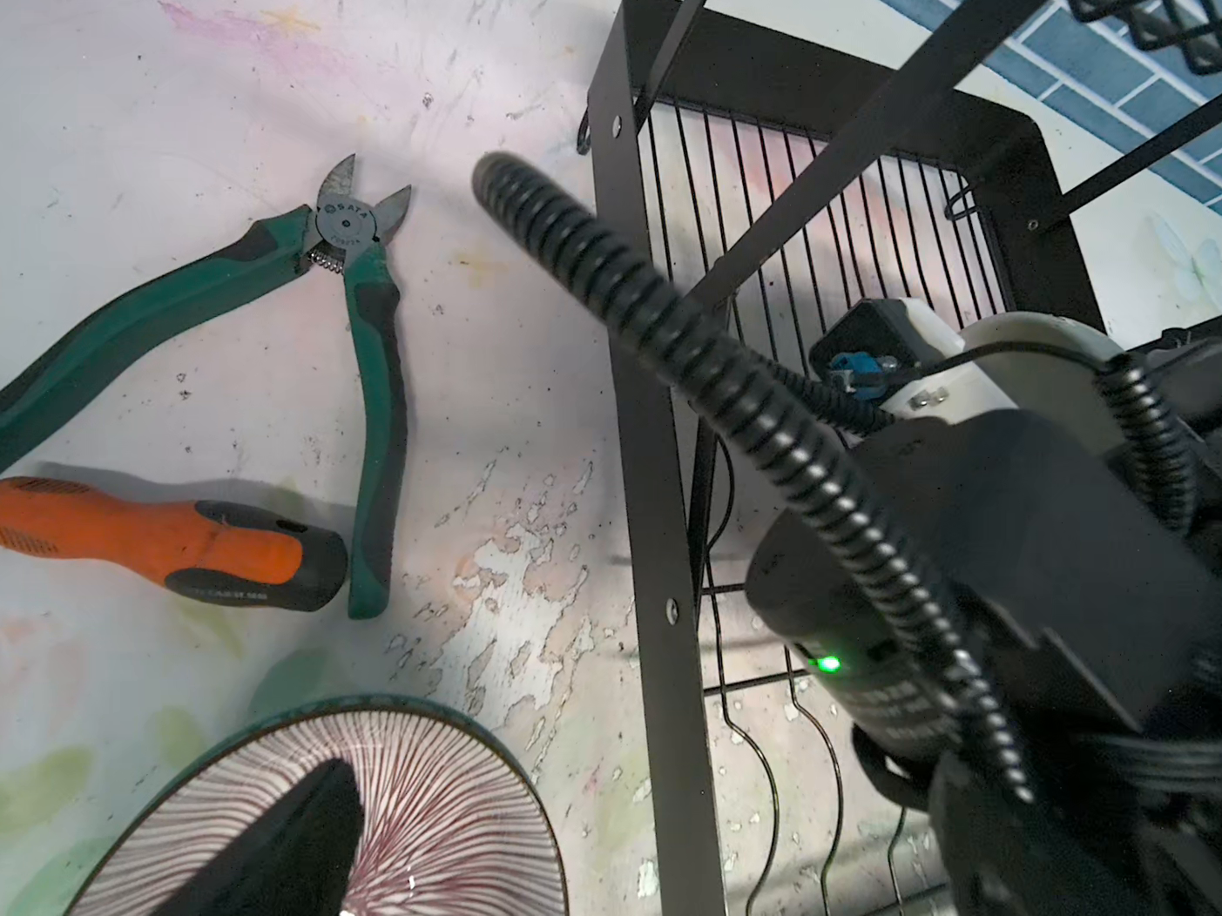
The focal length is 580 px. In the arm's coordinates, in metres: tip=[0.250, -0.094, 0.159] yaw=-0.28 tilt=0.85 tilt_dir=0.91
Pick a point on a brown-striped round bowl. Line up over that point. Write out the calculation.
Brown-striped round bowl: pixel (441, 804)
Spot straight below the gripper: (479, 702)
Gap right in the picture ≈ -0.015 m
Gap up in the picture ≈ -0.025 m
Picture right, in the arm's axes = (cos(yaw), sin(yaw)) = (cos(-0.28), sin(-0.28)) = (0.961, -0.276)
Picture up, in the arm's axes = (-sin(yaw), cos(yaw)) = (0.276, 0.961)
Move = gap right × picture right + gap up × picture up = -0.015 × (0.961, -0.276) + (-0.025) × (0.276, 0.961) = (-0.021, -0.020) m
Goal = tip + move = (0.250, -0.094) + (-0.021, -0.020) = (0.229, -0.114) m
Distance to move = √((-0.021)² + (-0.020)²) = 0.029 m
Lined up to begin with (within 0.02 m)? 0.029 ≥ 0.02, so no
